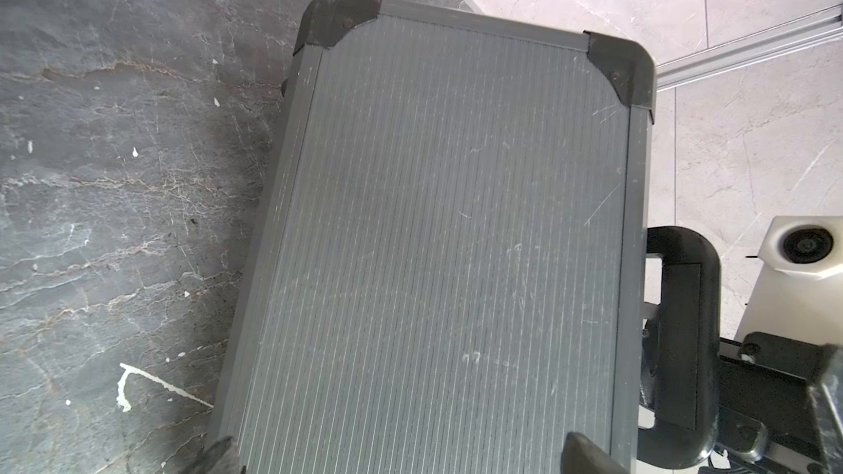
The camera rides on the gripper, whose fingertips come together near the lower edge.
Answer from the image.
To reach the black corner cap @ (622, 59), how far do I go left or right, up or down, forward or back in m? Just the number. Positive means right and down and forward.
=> (+0.127, -0.107, +0.157)
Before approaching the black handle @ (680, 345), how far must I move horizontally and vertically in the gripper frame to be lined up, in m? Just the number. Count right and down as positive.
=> (+0.153, +0.024)
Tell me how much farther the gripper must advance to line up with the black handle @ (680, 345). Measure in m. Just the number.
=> 0.080
